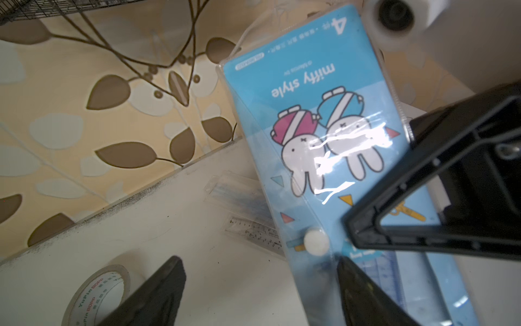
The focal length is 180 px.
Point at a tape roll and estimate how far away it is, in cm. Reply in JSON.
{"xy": [98, 294], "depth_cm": 30.3}
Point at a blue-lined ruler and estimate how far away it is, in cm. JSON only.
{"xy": [386, 270], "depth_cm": 9.6}
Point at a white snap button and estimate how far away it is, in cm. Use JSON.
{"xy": [315, 242], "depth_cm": 9.6}
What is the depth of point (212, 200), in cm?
41.4
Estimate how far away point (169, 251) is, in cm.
35.1
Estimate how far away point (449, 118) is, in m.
0.086
